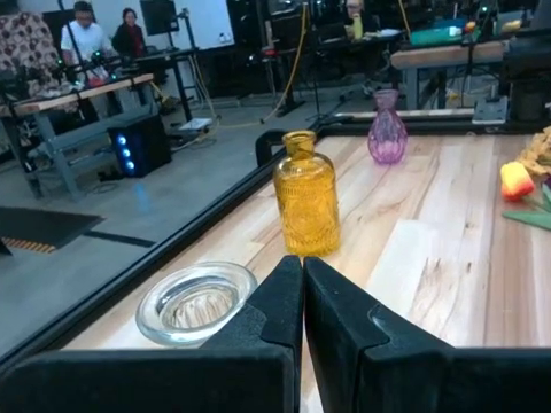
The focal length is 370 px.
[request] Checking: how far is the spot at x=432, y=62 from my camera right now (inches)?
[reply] 74.8 inches.
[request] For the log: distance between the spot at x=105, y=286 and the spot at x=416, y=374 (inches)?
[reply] 16.2 inches.
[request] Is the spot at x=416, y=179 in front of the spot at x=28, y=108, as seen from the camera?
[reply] Yes.
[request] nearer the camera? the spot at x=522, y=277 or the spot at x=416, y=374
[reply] The spot at x=416, y=374.
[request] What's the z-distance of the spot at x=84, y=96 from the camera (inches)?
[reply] 121.6 inches.
